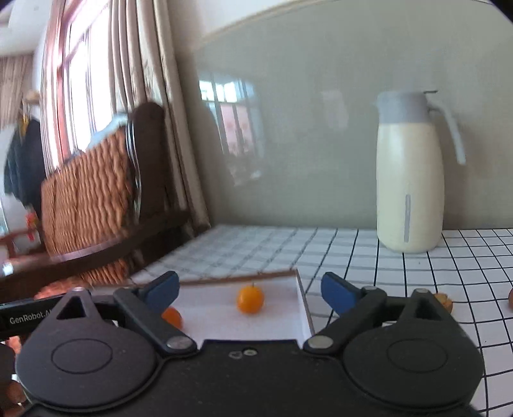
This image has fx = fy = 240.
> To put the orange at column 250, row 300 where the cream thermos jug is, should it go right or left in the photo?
right
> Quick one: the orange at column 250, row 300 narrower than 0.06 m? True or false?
true
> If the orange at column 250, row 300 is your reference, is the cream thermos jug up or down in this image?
up
